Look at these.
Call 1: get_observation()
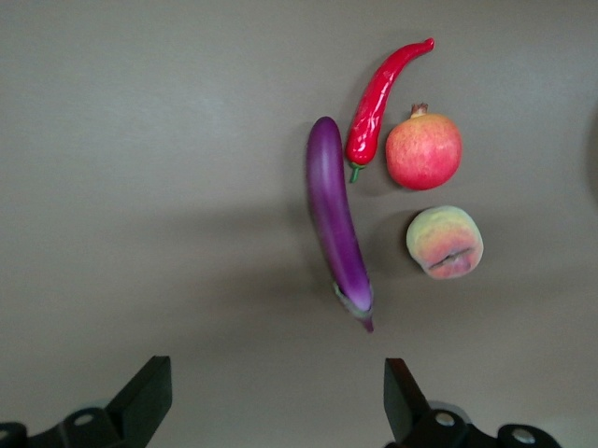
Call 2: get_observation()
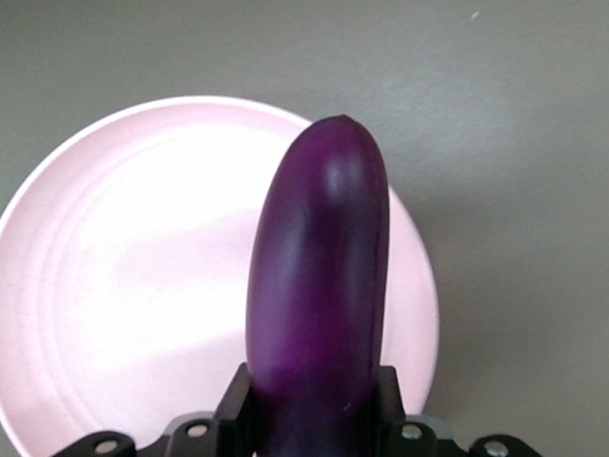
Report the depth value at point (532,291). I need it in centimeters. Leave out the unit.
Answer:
22.0
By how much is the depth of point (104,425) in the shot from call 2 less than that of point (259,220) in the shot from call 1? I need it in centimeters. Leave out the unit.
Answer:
16.6
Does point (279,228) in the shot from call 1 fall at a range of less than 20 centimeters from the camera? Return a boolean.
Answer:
false
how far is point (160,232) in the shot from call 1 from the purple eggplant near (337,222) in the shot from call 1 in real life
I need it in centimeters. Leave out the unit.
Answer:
18.8
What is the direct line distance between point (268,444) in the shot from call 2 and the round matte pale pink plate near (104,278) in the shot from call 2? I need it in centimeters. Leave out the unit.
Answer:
13.1
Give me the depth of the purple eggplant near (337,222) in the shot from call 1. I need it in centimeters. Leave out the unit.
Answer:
38.6
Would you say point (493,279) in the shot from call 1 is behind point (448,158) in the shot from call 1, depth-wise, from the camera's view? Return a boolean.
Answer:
true
